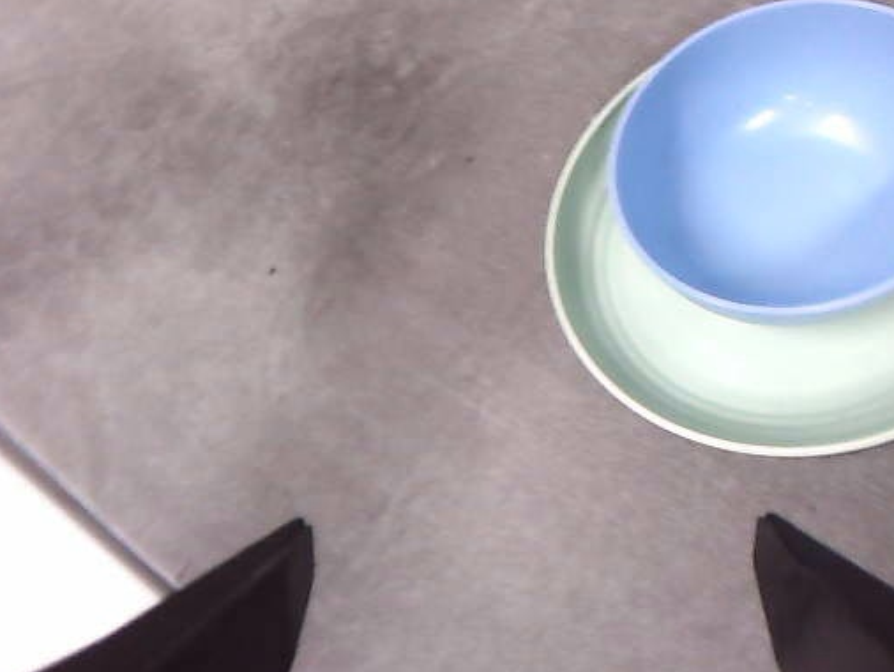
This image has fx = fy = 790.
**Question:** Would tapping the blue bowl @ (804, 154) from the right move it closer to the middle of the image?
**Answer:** yes

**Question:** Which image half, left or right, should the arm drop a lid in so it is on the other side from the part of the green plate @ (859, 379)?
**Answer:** left

